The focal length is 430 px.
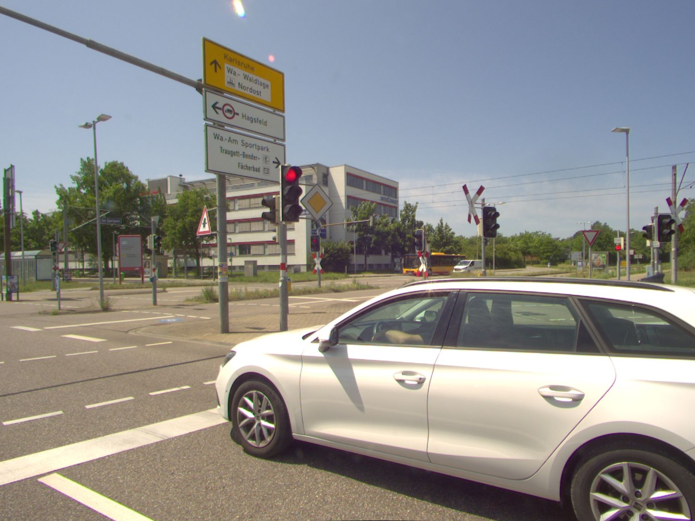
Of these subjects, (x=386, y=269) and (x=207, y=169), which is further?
(x=386, y=269)

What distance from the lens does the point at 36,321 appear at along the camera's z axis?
1350 centimetres

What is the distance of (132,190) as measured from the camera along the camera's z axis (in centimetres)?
6498

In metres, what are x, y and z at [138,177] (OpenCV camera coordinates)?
(-29.84, -11.48, 63.53)

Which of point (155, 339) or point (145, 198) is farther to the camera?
point (145, 198)

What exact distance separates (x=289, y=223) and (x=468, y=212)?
21.6 feet

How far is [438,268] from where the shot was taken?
186 ft

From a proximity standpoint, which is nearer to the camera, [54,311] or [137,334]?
[137,334]

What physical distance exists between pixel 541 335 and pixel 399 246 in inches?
2441

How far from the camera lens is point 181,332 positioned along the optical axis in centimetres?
1075

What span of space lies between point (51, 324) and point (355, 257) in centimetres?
5155

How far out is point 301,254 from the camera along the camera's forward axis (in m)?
56.7

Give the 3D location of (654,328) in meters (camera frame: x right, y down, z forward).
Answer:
(1.74, 0.37, 2.31)

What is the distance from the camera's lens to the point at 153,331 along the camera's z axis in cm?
1103

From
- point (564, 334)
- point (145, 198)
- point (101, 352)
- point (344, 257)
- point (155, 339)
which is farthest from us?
point (145, 198)

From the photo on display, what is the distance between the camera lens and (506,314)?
2698 millimetres

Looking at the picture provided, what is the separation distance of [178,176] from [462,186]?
2723 inches

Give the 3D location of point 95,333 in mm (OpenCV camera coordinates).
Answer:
(-6227, 1736, 10984)

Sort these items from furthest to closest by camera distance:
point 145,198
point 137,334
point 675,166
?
point 145,198, point 675,166, point 137,334

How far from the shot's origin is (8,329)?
11.7 m

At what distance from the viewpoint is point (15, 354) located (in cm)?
821

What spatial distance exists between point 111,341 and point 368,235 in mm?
57582

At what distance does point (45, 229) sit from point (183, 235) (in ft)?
111
